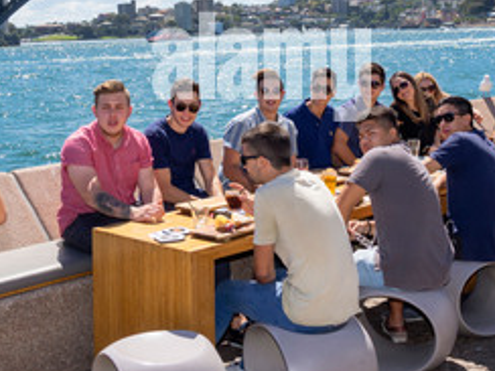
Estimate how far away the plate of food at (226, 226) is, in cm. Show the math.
Edges: (190, 230), (253, 232)
Physical span ~ 22.2 cm
Span in pixels = sqrt((253 - 190)**2 + (232 - 230)**2) = 63 px
Focal length ~ 850 px
Depth = focal length * physical span / span in pixels = 850 * 22.2 / 63 = 299.5 cm
